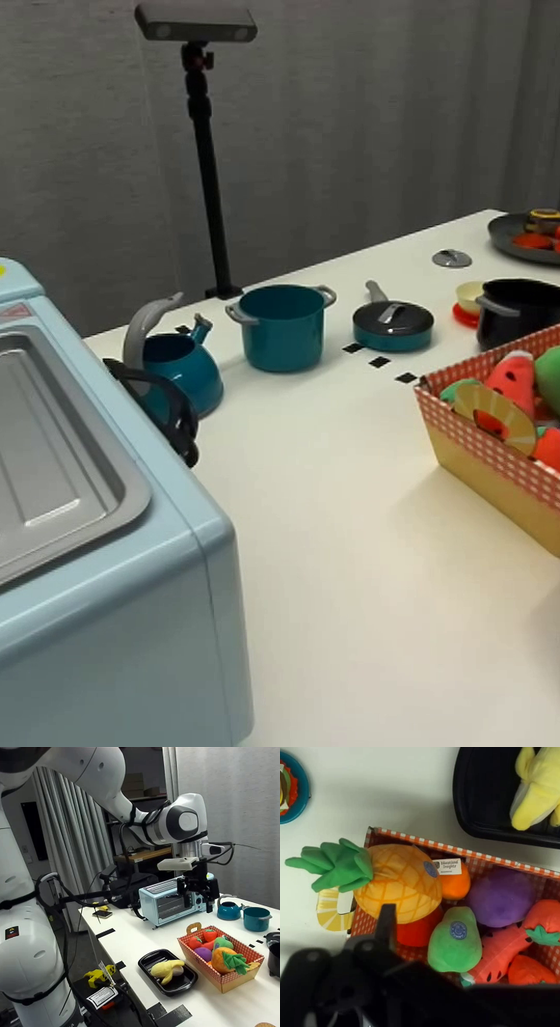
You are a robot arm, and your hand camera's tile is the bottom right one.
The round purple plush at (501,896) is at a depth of 0.378 metres.
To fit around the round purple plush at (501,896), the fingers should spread 0.084 metres.
